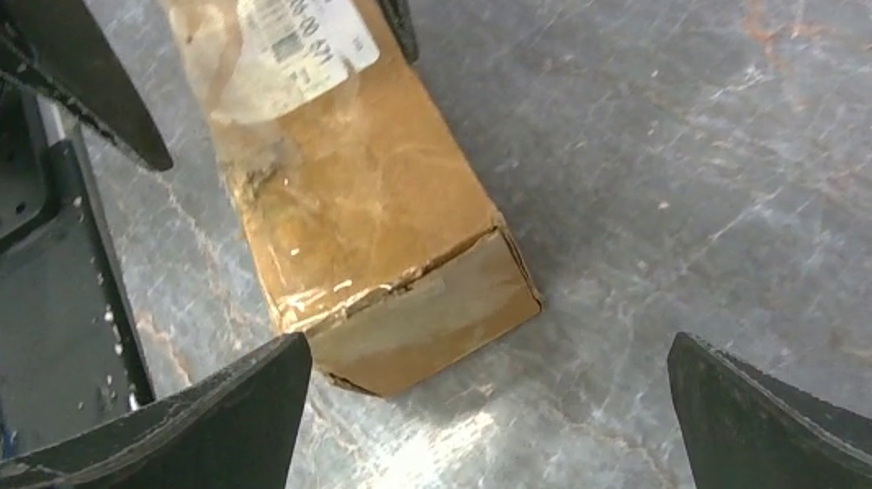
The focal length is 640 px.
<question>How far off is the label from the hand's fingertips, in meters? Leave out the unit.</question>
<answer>0.144</answer>
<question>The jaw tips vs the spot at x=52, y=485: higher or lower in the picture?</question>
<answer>higher</answer>
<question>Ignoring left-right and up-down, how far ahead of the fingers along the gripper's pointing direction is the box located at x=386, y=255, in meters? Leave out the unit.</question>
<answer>0.039</answer>
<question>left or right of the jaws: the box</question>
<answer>left</answer>
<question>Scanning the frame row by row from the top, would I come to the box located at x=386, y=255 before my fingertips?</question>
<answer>yes</answer>
